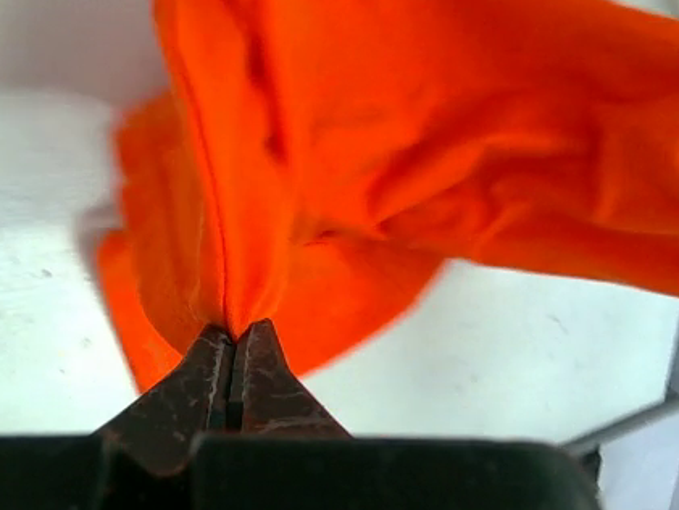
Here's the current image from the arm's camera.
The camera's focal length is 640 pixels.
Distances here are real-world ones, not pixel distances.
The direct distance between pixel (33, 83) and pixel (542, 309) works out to 452 mm.
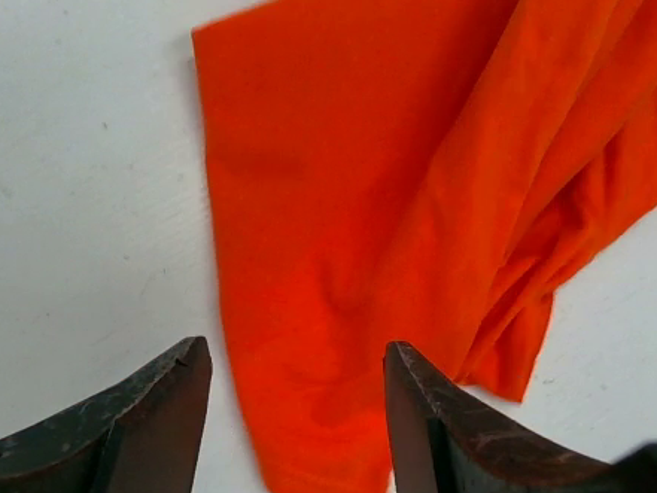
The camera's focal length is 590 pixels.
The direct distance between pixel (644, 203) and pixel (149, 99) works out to 251 mm.
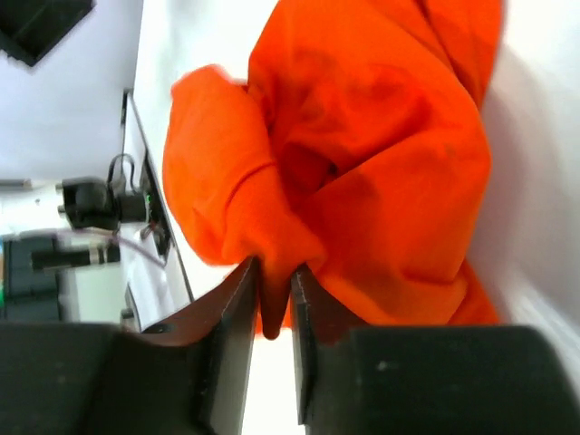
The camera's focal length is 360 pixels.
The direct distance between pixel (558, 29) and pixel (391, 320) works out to 133 mm.
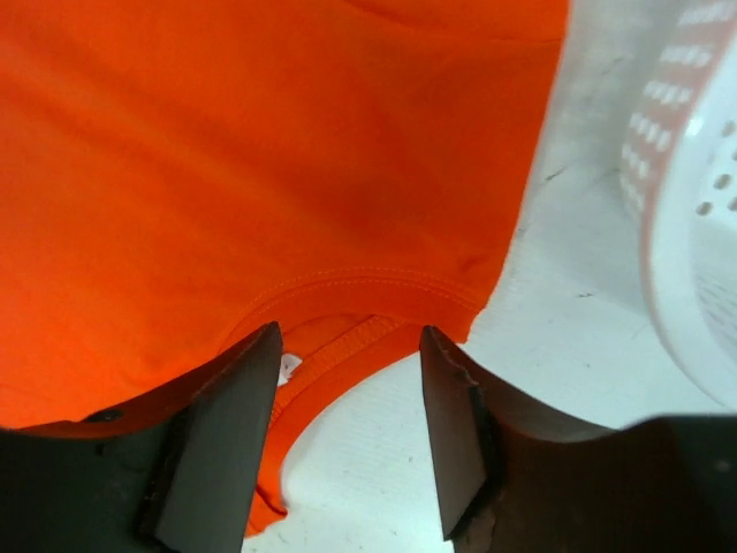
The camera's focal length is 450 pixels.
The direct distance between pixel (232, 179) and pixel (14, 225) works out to 117 mm.
